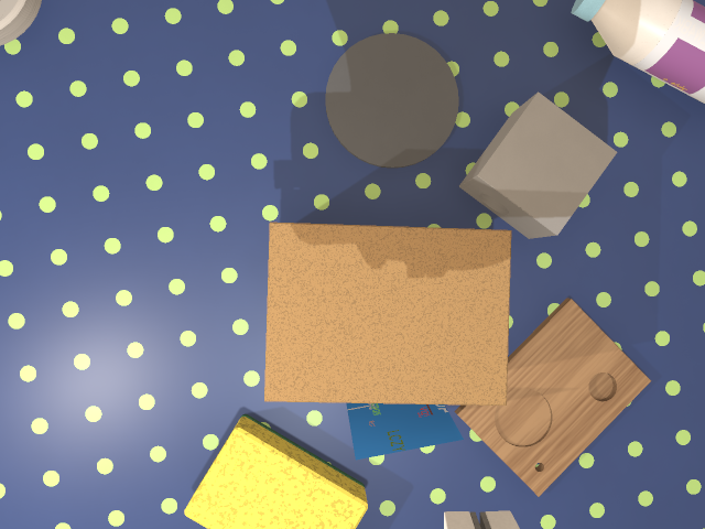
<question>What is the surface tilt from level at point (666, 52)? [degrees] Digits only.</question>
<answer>52</answer>
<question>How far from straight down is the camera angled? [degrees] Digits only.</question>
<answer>3</answer>
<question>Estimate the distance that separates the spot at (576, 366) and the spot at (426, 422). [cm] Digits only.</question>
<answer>14</answer>
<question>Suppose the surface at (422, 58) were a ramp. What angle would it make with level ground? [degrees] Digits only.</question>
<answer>0</answer>
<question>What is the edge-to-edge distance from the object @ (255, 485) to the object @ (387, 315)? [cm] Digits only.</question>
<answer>4</answer>
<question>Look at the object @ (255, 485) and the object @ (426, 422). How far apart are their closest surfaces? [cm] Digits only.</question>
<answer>3</answer>
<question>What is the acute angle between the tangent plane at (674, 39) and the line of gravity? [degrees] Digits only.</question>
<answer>58</answer>
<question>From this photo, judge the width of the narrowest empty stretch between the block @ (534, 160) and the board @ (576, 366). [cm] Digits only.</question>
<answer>5</answer>
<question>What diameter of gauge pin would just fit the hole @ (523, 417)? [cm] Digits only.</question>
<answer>4</answer>
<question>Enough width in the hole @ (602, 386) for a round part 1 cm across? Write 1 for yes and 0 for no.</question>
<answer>1</answer>
